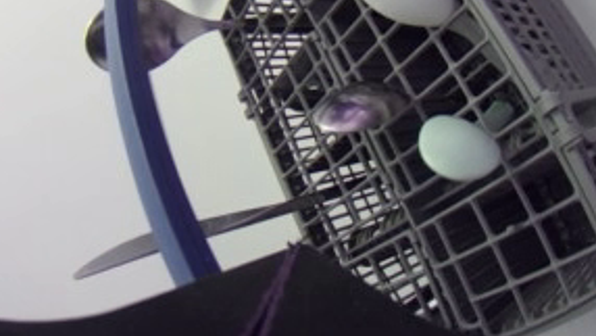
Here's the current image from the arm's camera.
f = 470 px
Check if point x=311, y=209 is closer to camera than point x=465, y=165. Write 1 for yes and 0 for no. 0
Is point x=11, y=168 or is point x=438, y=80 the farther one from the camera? point x=11, y=168
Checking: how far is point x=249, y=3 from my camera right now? ~0.252 m
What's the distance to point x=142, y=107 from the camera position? ~0.140 m
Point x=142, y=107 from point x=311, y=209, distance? ~0.118 m
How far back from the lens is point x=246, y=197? ~0.523 m
